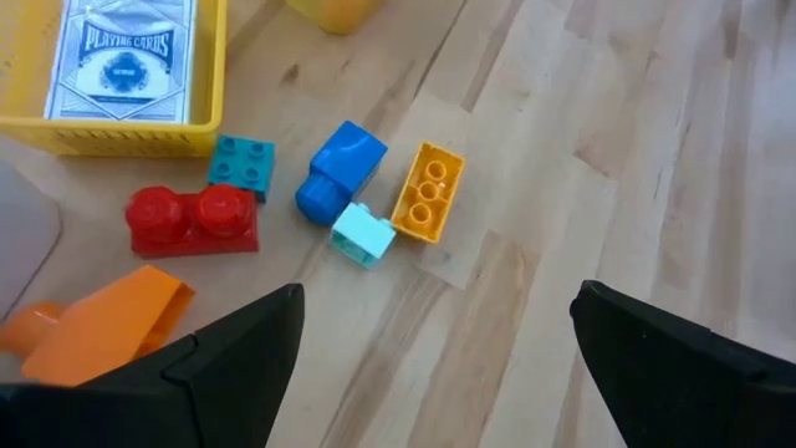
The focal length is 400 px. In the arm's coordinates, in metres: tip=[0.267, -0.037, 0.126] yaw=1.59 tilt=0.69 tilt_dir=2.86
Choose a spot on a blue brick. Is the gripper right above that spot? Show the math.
Blue brick: at (338, 168)
Where the gripper would land: (362, 330)
Offset right in the image ~ -0.021 m
Offset up in the image ~ 0.088 m
Image right, in the arm's axes = (cos(yaw), sin(yaw)) = (cos(1.59), sin(1.59)) = (-0.019, 1.000)
Image up, in the arm's axes = (-sin(yaw), cos(yaw)) = (-1.000, -0.019)
Move = offset right * image right + offset up * image up = -0.021 * (-0.019, 1.000) + 0.088 * (-1.000, -0.019) = (-0.088, -0.023) m
New position = tip + move = (0.267, -0.037) + (-0.088, -0.023) = (0.179, -0.060) m
Distance to move = sqrt((-0.088)**2 + (-0.023)**2) = 0.091 m
Lined up (within 0.02 m)? 0.091 >= 0.02, so no
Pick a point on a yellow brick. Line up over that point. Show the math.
Yellow brick: at (428, 191)
Where the gripper would land: (362, 330)
Offset right in the image ~ 0.037 m
Offset up in the image ~ 0.085 m
Image right, in the arm's axes = (cos(yaw), sin(yaw)) = (cos(1.59), sin(1.59)) = (-0.019, 1.000)
Image up, in the arm's axes = (-sin(yaw), cos(yaw)) = (-1.000, -0.019)
Move = offset right * image right + offset up * image up = 0.037 * (-0.019, 1.000) + 0.085 * (-1.000, -0.019) = (-0.086, 0.035) m
New position = tip + move = (0.267, -0.037) + (-0.086, 0.035) = (0.181, -0.002) m
Distance to move = sqrt((-0.086)**2 + 0.035**2) = 0.093 m
Lined up already (within 0.02 m)? 0.093 >= 0.02, so no
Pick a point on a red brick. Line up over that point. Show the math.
Red brick: at (193, 220)
Where the gripper would land: (362, 330)
Offset right in the image ~ -0.095 m
Offset up in the image ~ 0.052 m
Image right, in the arm's axes = (cos(yaw), sin(yaw)) = (cos(1.59), sin(1.59)) = (-0.019, 1.000)
Image up, in the arm's axes = (-sin(yaw), cos(yaw)) = (-1.000, -0.019)
Move = offset right * image right + offset up * image up = -0.095 * (-0.019, 1.000) + 0.052 * (-1.000, -0.019) = (-0.050, -0.096) m
New position = tip + move = (0.267, -0.037) + (-0.050, -0.096) = (0.217, -0.133) m
Distance to move = sqrt((-0.050)**2 + (-0.096)**2) = 0.108 m
Lined up already (within 0.02 m)? 0.108 >= 0.02, so no
